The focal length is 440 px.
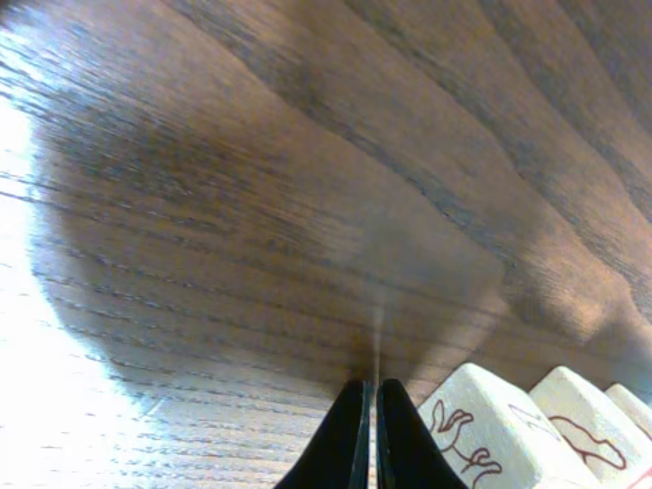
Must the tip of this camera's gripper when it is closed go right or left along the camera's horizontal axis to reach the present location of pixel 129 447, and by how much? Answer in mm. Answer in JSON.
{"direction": "left", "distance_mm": 45}

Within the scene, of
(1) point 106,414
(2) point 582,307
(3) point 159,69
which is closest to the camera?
(3) point 159,69

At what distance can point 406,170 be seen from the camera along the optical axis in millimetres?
72

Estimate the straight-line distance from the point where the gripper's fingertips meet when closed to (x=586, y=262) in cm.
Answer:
5.9

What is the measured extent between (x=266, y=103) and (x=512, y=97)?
4.0 centimetres

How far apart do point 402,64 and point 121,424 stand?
0.255 feet

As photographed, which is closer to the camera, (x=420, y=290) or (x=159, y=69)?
(x=159, y=69)

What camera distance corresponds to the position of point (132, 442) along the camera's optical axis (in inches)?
3.36

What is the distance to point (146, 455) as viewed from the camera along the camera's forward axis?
0.088 meters

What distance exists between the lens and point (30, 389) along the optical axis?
0.074 m

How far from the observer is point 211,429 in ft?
0.293

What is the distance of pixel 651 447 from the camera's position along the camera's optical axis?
0.093 meters

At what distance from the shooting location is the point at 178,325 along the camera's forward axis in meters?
0.076

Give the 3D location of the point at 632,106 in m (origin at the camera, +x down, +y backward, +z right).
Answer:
(-0.026, -0.077, 0.058)

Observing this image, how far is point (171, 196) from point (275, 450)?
6.3cm

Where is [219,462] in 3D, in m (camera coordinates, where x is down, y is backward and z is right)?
(0.046, -0.095, -0.022)

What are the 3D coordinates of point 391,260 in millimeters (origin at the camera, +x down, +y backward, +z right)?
(3, -80, 12)

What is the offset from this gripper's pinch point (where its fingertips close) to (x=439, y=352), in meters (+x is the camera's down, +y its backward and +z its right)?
(-0.010, -0.002, 0.017)

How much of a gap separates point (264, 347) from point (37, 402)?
0.037 metres

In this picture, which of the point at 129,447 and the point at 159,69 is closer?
the point at 159,69

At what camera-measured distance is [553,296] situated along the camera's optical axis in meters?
0.098

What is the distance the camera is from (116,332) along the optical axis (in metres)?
0.073

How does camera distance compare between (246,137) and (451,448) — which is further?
(451,448)

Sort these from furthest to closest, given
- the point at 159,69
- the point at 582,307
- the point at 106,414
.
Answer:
1. the point at 582,307
2. the point at 106,414
3. the point at 159,69

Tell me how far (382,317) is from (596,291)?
0.057 m

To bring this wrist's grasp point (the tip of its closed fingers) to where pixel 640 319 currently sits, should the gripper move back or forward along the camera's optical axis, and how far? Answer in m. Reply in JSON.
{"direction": "forward", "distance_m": 0.019}

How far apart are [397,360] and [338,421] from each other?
0.026 m
